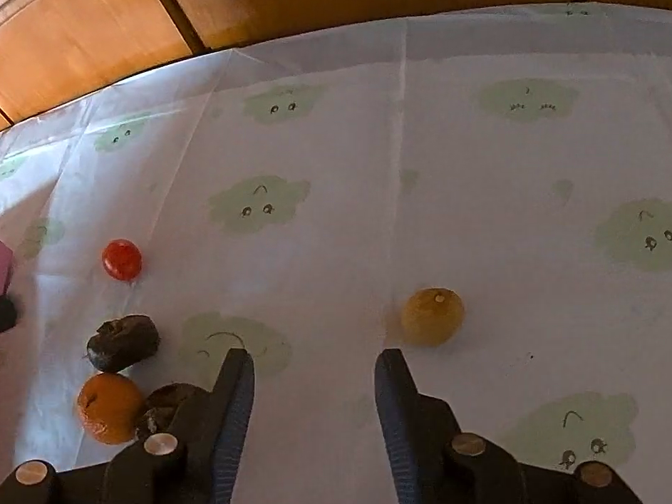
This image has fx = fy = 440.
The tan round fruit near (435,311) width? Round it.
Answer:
1 in.
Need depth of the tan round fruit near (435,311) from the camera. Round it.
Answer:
7 in.
